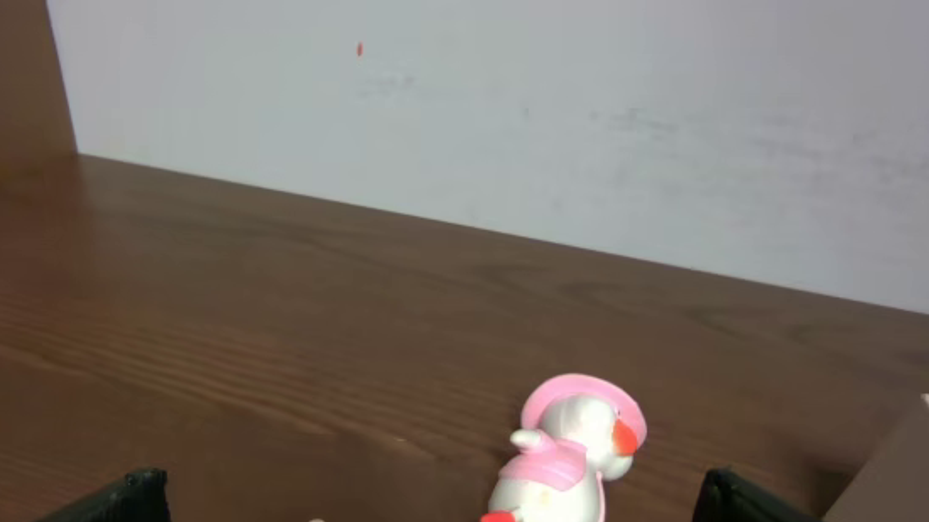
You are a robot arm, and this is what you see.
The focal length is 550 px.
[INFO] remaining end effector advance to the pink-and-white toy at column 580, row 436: 157 mm
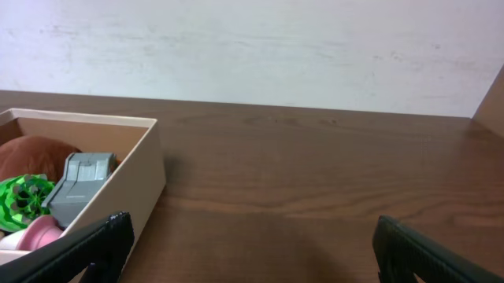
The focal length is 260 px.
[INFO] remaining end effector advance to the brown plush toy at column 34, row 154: 166 mm
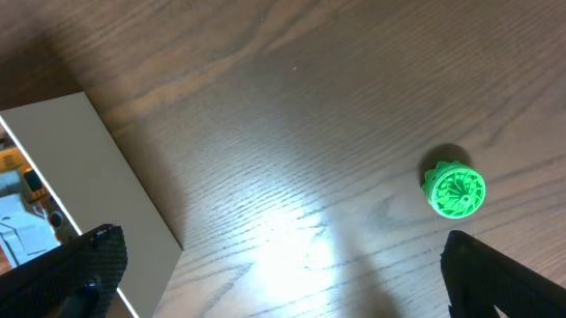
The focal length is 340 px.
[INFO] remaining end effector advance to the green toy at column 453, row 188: 189 mm
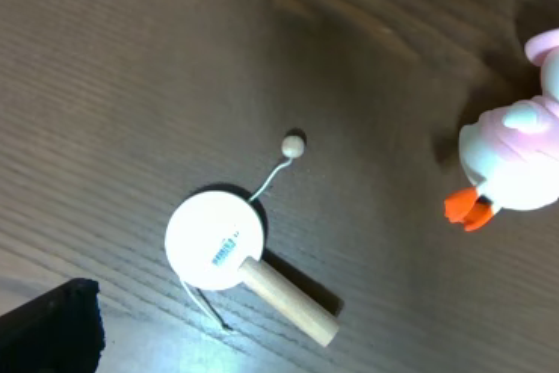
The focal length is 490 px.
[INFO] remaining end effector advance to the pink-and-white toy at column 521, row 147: 126 mm
